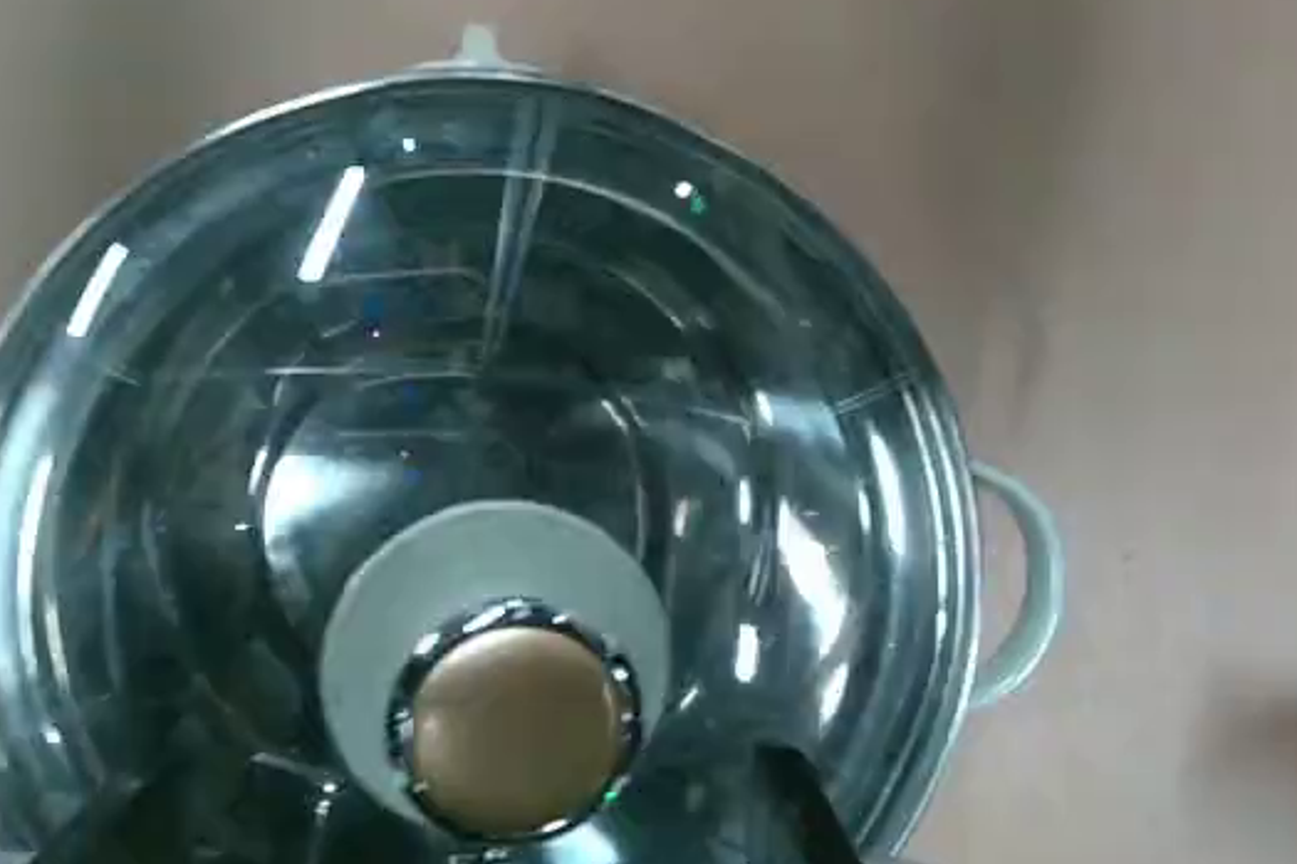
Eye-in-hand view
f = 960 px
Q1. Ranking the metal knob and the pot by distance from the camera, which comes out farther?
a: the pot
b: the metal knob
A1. a: the pot

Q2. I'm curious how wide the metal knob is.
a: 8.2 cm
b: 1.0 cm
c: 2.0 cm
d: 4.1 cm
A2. d: 4.1 cm

